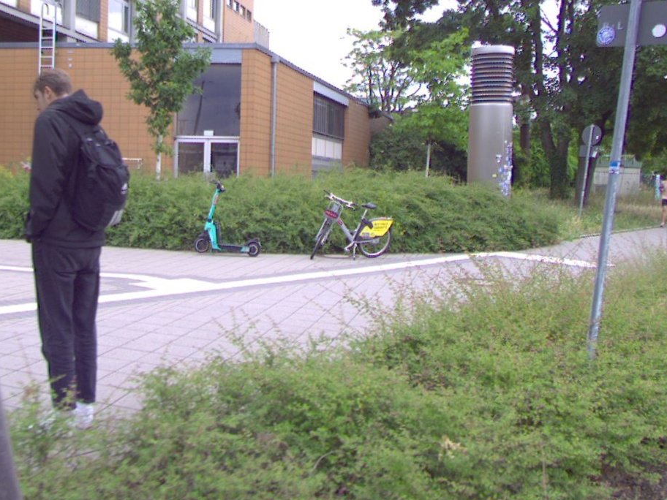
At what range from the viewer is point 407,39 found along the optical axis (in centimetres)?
4350

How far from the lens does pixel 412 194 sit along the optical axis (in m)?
14.4

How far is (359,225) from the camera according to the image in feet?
41.4

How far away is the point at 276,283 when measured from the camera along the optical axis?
9.23 m

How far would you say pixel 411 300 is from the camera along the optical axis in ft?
27.6

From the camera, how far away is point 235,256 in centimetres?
1202

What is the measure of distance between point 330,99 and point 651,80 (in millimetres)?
12329

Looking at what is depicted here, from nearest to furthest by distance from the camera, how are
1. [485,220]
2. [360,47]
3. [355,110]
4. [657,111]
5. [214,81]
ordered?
1. [485,220]
2. [214,81]
3. [657,111]
4. [355,110]
5. [360,47]

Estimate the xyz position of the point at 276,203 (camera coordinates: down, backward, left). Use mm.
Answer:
(-837, -13658, 1068)

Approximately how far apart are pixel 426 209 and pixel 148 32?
21.9 feet

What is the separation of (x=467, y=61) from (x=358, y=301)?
14.5 metres

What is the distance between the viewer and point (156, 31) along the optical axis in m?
14.9

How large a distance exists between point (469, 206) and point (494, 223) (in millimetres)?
568

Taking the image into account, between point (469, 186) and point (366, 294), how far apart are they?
7.73 meters

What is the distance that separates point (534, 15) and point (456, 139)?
533 inches

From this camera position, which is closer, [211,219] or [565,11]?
[211,219]

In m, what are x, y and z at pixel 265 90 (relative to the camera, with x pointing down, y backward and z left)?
(-4.67, -21.71, 2.03)

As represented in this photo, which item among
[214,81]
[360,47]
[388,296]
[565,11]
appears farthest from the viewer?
[360,47]

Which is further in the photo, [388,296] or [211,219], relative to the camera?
[211,219]

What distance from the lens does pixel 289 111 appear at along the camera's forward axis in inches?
947

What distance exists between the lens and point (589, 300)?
597 cm

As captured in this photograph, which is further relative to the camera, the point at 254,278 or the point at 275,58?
the point at 275,58

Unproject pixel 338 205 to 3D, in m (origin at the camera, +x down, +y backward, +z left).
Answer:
(-0.73, -12.18, -0.07)
